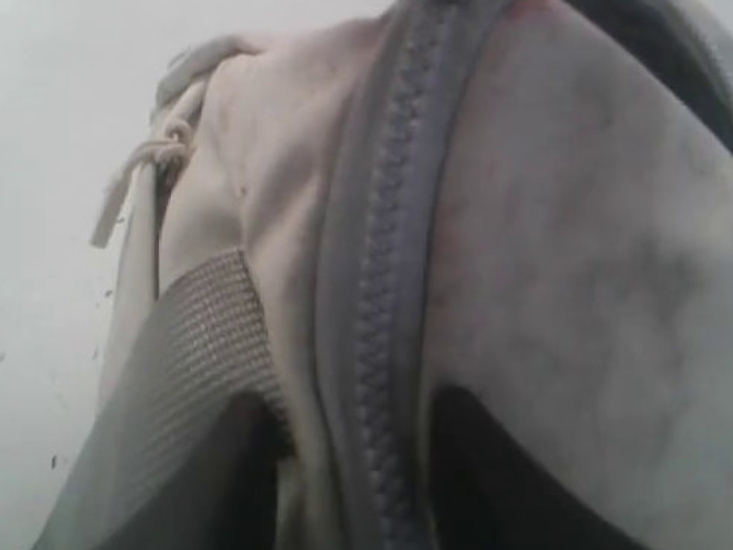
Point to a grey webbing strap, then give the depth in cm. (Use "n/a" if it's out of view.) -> x=192, y=331, 11 centimeters
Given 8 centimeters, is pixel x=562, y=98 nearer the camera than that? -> No
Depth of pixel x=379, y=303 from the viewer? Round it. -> 10 centimeters
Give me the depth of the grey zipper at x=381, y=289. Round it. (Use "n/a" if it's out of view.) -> 10 centimeters
